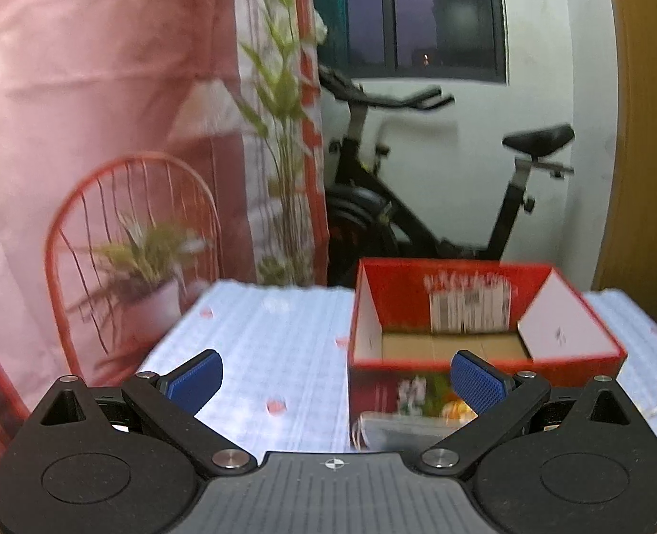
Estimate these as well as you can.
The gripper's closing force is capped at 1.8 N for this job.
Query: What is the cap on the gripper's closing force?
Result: The closing force is capped at 1.8 N.
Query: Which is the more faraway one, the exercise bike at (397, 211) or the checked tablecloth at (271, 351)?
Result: the exercise bike
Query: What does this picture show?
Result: A gripper with two dark jaws faces a table with a checked cloth and an open box, with a printed curtain and an exercise bike behind it.
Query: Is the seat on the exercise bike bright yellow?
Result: No, the bike's seat is black.
